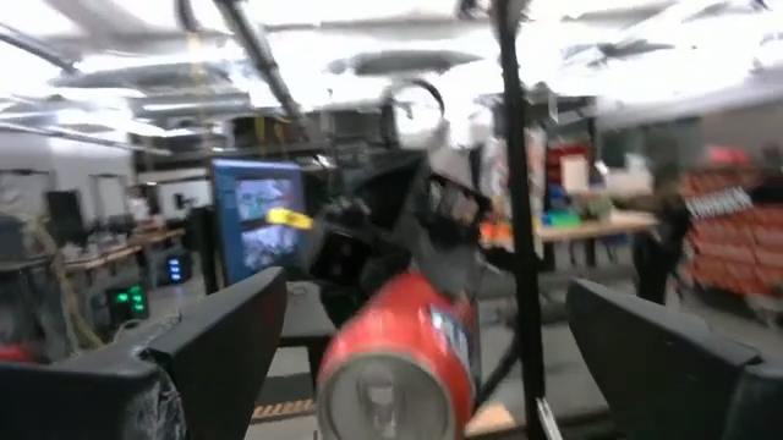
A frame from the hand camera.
**Question:** Vertical offset of the red can w.r.t. gripper axis, gripper frame.
**Answer:** 4.9 cm down.

**Question:** Lateral shift needed to align the end effector with the red can?
**Answer:** 0.9 cm to the left.

**Question:** Find the distance between the red can and the camera.
**Answer:** About 15.2 cm.

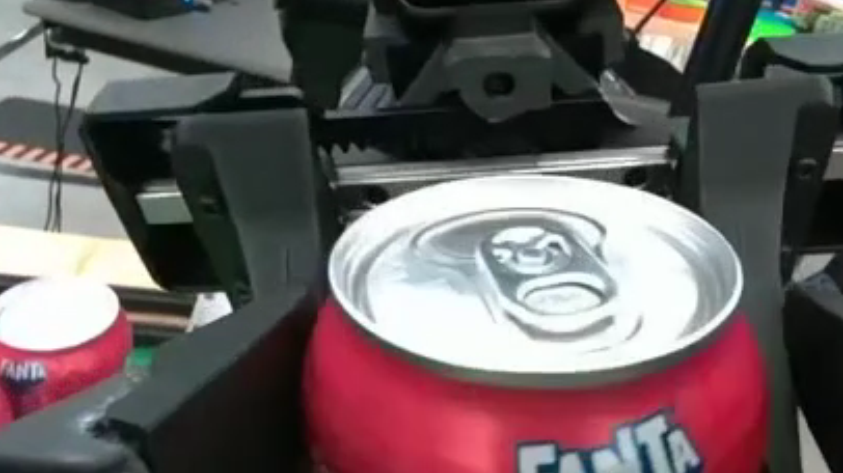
**Question:** Vertical offset of the red can @ column 57, row 337 w.r.t. gripper axis, gripper frame.
**Answer:** 10.6 cm down.

**Question:** Lateral shift needed to align the end effector with the red can @ column 57, row 337?
**Answer:** 20.6 cm to the left.

**Question:** Find the distance between the red can @ column 57, row 337 and the camera.
**Answer:** About 30.7 cm.

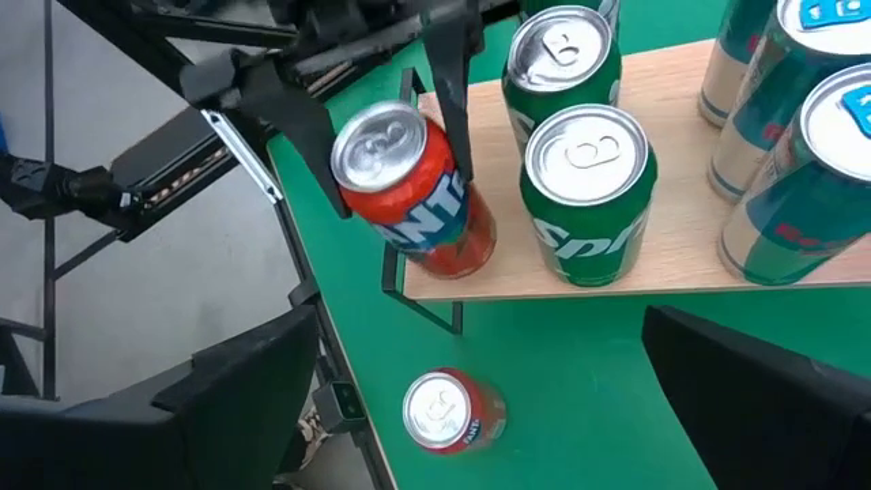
**Question:** Vertical offset of the green can @ column 588, row 176 w.r.t. gripper axis, gripper frame.
**Answer:** 1.5 cm up.

**Question:** Lateral shift needed to align the end effector with the green can @ column 588, row 176?
**Answer:** 5.9 cm to the right.

**Question:** Find the distance between the green can @ column 588, row 176 and the camera.
**Answer:** About 20.1 cm.

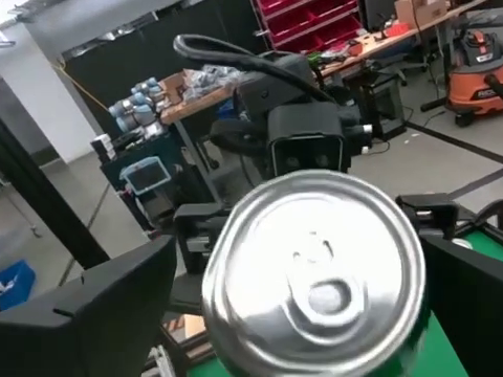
**Question:** Lateral shift needed to align the end effector with the can @ column 315, row 312?
**Answer:** 0.3 cm to the right.

**Question:** Find the distance between the can @ column 315, row 312 and the camera.
**Answer:** About 8.1 cm.

